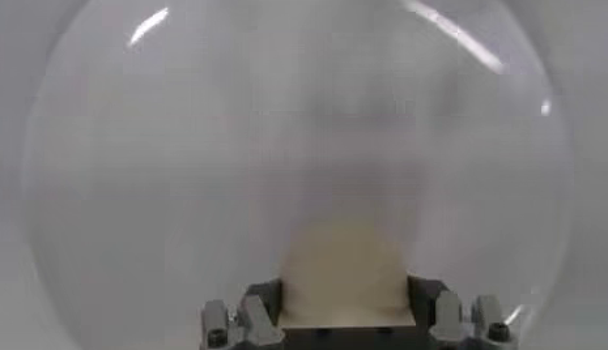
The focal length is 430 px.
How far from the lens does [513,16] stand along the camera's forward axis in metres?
0.255

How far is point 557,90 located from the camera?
27.5 centimetres

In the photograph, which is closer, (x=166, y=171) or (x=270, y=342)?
(x=270, y=342)

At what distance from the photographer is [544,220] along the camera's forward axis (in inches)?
10.02

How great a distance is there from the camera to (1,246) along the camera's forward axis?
27.5 centimetres

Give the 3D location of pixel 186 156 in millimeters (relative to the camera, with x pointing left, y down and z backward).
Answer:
(72, -11, -272)

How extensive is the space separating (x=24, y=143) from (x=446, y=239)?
25.4 centimetres

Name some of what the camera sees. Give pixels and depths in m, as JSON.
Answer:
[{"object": "plate", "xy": [177, 183], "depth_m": 0.271}]

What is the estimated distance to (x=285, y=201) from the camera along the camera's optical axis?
27.1cm

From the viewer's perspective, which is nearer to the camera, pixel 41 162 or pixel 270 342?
pixel 270 342

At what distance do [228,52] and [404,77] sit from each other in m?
0.111

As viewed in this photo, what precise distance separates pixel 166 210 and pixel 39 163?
73 millimetres

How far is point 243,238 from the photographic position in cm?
27.0

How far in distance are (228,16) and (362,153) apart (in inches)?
4.61

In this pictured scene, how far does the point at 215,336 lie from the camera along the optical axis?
0.479 feet

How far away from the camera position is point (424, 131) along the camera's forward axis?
0.270 meters

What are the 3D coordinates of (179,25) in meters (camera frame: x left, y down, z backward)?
(0.074, -0.089, -0.268)
